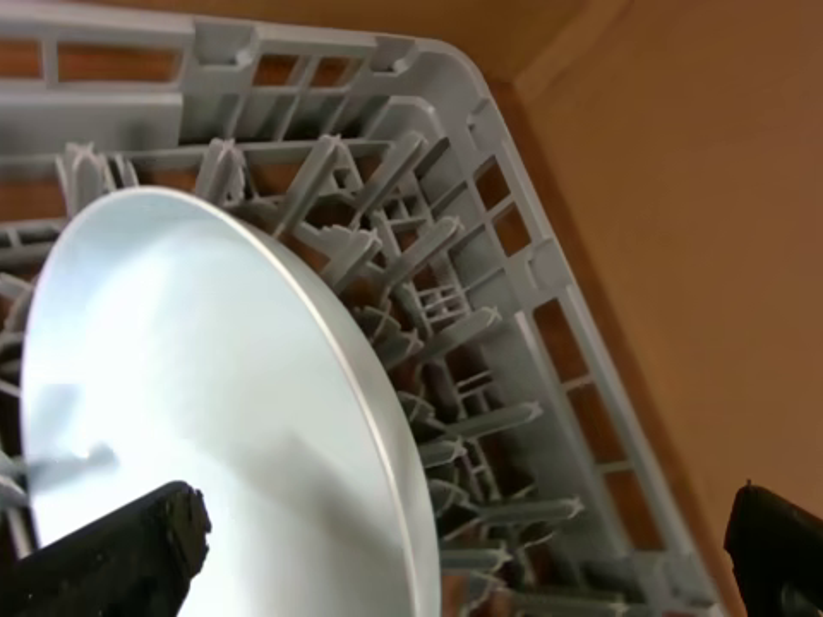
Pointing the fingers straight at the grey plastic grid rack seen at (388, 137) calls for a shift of 53 mm to the left and 20 mm up.
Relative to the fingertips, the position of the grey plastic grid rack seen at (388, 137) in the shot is higher.
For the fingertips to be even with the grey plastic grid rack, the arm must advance 312 mm.
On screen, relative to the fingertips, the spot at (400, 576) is lower.
